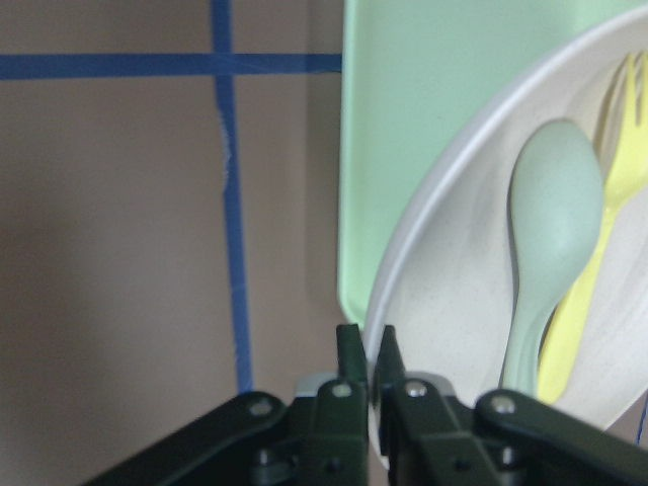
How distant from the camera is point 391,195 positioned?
0.295 m

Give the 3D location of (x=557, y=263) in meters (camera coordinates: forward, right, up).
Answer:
(0.176, 0.084, -0.008)

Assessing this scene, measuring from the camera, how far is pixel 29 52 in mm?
192

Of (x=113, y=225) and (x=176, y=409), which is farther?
(x=176, y=409)

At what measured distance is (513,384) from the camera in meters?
0.211

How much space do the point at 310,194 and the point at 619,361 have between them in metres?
0.178

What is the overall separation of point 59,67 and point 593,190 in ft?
0.711

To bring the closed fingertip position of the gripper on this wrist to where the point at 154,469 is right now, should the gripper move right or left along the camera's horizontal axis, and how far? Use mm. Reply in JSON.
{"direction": "left", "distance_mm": 44}

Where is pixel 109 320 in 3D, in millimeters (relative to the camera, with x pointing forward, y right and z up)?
(239, -112, -40)

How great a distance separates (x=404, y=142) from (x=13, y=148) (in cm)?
20.1

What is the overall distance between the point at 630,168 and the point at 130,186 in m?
0.212

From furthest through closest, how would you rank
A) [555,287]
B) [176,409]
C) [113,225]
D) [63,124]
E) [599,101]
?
[176,409]
[113,225]
[63,124]
[555,287]
[599,101]

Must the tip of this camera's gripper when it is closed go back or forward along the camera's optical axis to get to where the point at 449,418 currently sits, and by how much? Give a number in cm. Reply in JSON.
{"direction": "back", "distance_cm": 6.0}

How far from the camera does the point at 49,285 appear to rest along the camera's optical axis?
0.221 metres

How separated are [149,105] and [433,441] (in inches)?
7.66

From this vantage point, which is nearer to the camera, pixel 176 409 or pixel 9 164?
pixel 9 164

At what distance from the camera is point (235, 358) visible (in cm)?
27.8

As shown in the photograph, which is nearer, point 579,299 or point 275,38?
point 579,299

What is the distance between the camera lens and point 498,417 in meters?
0.102

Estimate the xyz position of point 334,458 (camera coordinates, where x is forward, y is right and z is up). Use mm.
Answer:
(81, 0, -37)

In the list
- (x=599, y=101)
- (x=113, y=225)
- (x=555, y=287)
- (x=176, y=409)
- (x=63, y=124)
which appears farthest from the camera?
(x=176, y=409)

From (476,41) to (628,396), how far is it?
0.707ft

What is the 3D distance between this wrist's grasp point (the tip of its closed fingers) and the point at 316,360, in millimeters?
154

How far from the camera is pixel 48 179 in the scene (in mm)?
208

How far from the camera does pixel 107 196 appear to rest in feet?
0.727

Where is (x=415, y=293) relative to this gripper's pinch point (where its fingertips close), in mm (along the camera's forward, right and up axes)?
(14, 19, 20)

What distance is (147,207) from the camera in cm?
23.1
